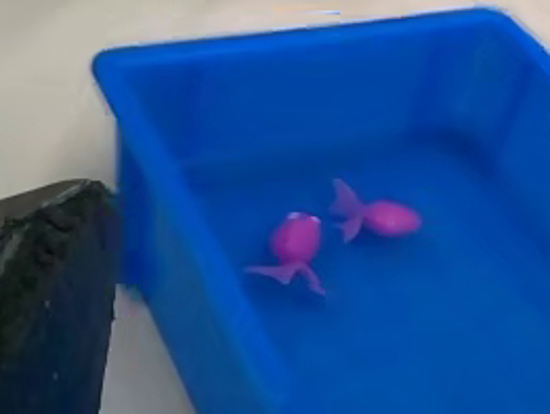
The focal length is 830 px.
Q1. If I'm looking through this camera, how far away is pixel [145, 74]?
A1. About 28.5 centimeters.

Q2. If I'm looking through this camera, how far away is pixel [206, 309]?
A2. About 23.1 centimeters.

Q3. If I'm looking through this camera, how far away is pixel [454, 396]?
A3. About 28.5 centimeters.

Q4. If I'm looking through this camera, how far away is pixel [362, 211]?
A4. About 33.6 centimeters.

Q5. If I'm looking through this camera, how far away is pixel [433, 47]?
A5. About 33.8 centimeters.

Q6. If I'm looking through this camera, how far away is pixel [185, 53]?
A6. About 28.9 centimeters.

